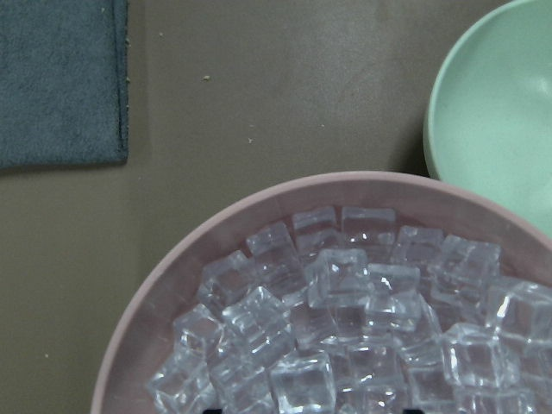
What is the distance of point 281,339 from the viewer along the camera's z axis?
7.24 inches

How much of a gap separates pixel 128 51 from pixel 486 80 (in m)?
0.220

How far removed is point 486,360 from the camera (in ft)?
0.527

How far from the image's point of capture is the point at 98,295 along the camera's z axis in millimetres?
246

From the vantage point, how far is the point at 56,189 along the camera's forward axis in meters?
0.252

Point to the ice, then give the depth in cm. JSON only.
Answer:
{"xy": [345, 328], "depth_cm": 18.2}

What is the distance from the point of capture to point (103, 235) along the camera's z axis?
249 millimetres

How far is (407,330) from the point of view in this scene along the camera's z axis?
176 millimetres

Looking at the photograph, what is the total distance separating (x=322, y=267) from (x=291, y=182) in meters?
0.051

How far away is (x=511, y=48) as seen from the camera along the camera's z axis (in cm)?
21.6

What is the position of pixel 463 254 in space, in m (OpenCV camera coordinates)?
(0.077, 0.020, 0.165)

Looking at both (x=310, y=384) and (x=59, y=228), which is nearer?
(x=310, y=384)

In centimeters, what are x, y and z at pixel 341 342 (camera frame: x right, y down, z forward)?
(2.9, 6.3, 18.3)

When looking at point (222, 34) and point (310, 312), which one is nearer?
point (310, 312)

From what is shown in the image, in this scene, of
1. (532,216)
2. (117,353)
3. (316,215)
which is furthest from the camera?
(532,216)

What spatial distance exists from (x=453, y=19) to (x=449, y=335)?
0.640ft

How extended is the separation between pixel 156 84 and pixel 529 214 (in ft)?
0.788

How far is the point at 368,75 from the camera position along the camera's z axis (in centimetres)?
25.0
